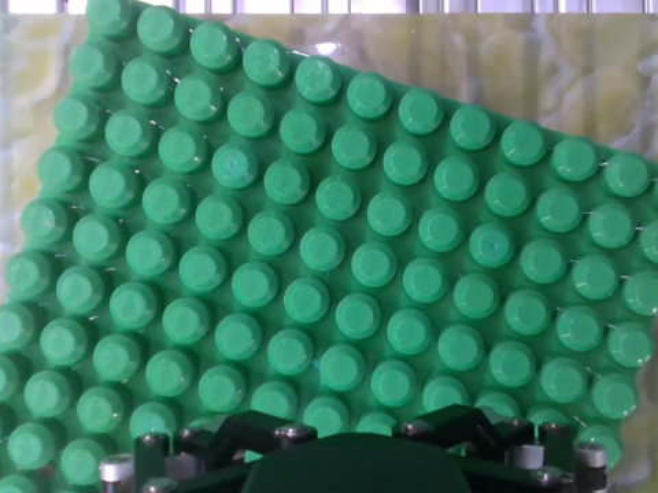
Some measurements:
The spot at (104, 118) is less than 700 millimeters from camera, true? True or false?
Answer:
true
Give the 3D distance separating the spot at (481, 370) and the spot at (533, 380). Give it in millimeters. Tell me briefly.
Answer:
~32 millimeters
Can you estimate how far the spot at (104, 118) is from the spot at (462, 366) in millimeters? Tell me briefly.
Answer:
approx 256 millimeters
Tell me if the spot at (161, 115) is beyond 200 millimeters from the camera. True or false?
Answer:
true
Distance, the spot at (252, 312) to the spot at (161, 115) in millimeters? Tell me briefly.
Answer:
Close to 130 millimeters.
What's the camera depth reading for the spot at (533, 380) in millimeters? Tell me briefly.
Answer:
That's 364 millimeters.
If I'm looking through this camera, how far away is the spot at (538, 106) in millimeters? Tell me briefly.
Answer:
421 millimeters.
